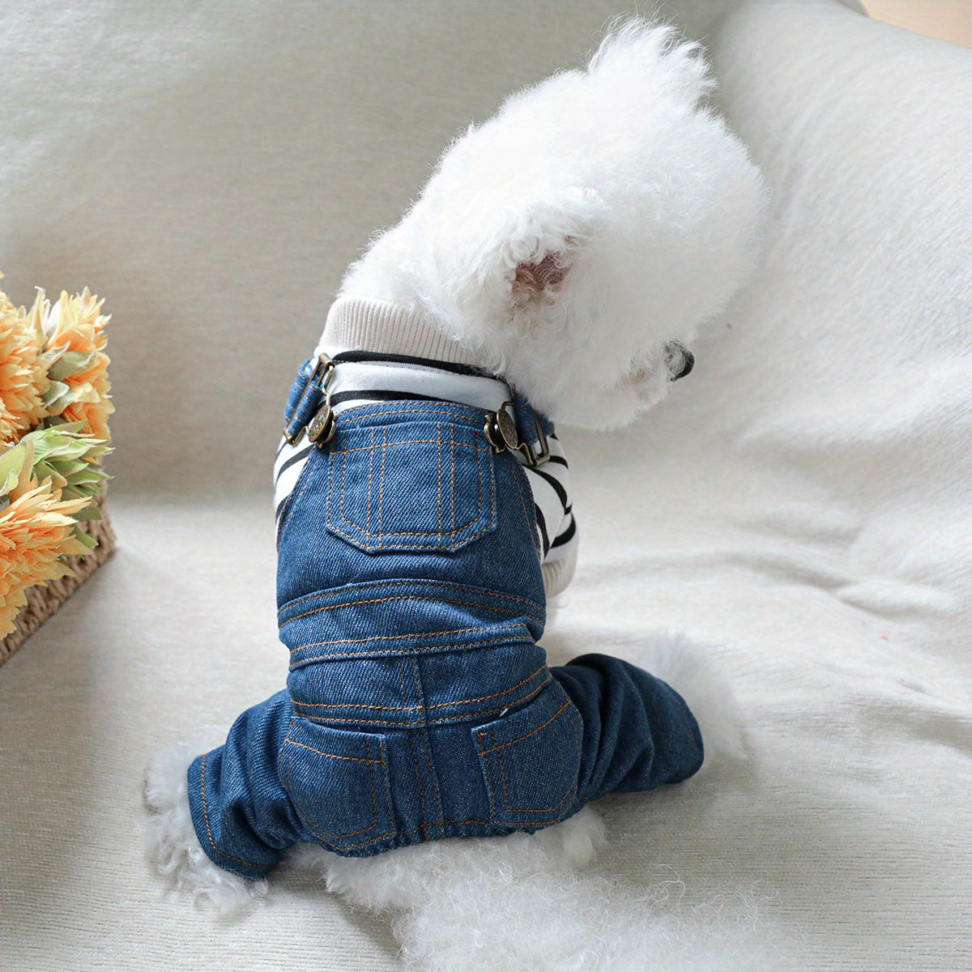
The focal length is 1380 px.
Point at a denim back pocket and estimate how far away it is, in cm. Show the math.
Pixel: (410, 486)
Endpoints: (329, 488), (494, 482)
Apparent size = √((494 - 329)² + (488 - 482)²) = 165 px
Physical size ≈ 8.1 cm
Distance from the camera = focal length × physical size / apparent size = 1380 × 8.1 / 165 = 67.7 cm
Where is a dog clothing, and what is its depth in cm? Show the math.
Pixel: (422, 621)
Endpoints: (407, 310), (429, 839)
Apparent size = √((429 - 407)² + (839 - 310)²) = 529 px
Physical size ≈ 25.9 cm
Distance from the camera = focal length × physical size / apparent size = 1380 × 25.9 / 529 = 67.6 cm
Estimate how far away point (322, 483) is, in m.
0.69
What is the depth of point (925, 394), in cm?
92.0
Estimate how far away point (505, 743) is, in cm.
65.1
